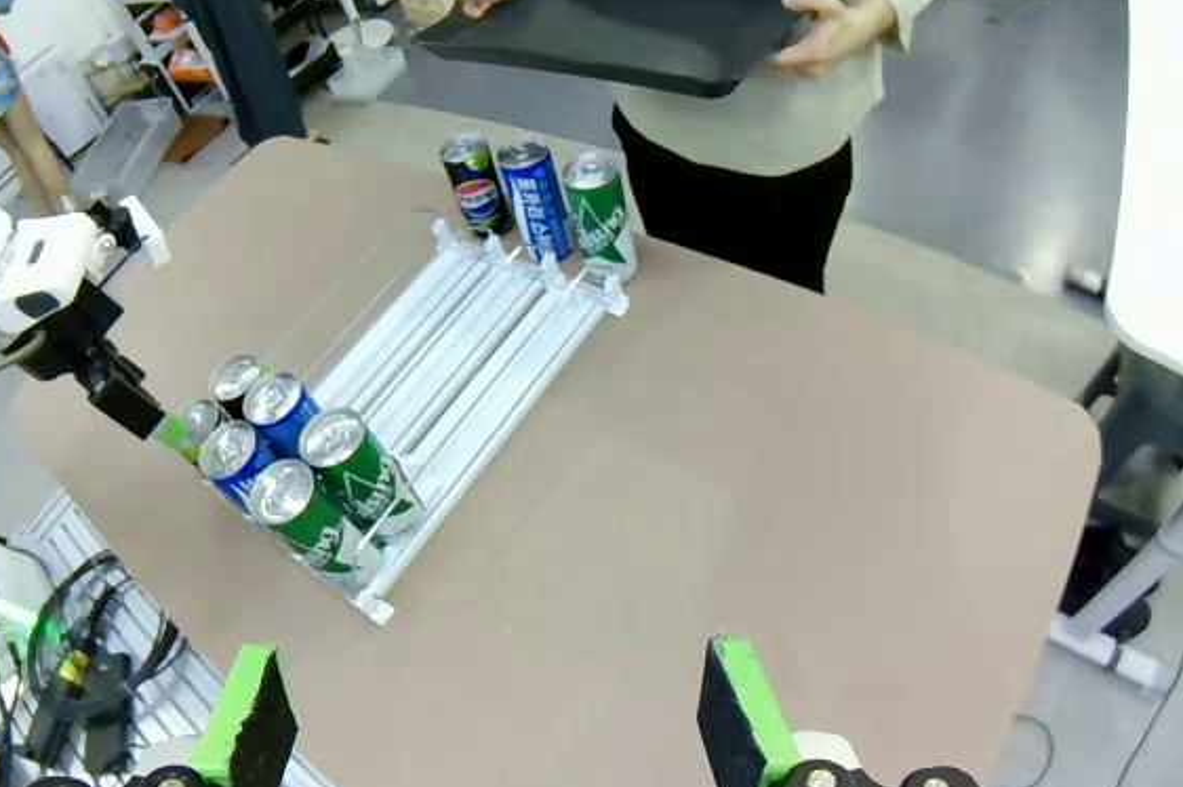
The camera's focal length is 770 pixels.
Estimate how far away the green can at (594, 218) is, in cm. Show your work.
Actual span ≈ 5.3 cm
Edges: (572, 222), (628, 212)
Apparent span = √((628 - 572)² + (222 - 212)²) = 57 px
Depth = focal length × actual span / apparent span = 770 × 5.3 / 57 = 71.6 cm
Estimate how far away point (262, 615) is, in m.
0.642
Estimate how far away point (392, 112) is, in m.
2.742
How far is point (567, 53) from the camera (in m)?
0.654
